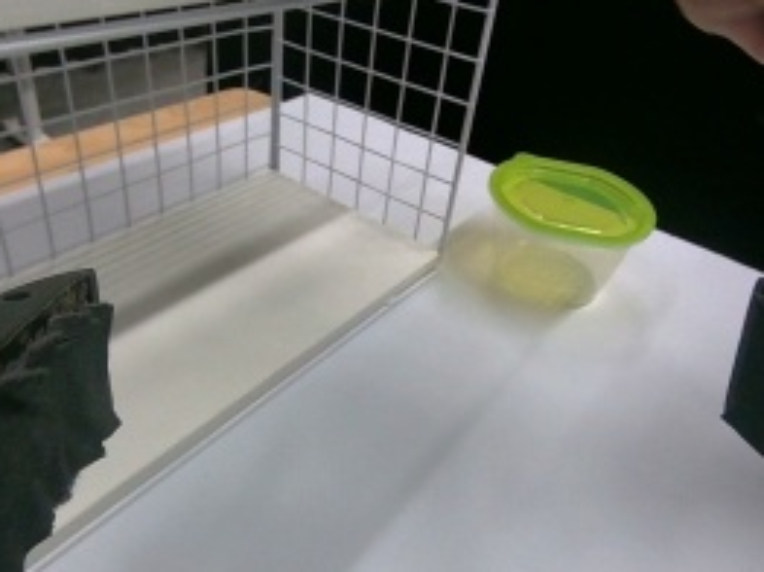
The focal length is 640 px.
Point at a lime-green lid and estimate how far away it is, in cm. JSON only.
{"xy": [561, 196], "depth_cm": 41.9}
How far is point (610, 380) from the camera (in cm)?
35.7
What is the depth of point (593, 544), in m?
0.272
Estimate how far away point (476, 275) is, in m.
0.426
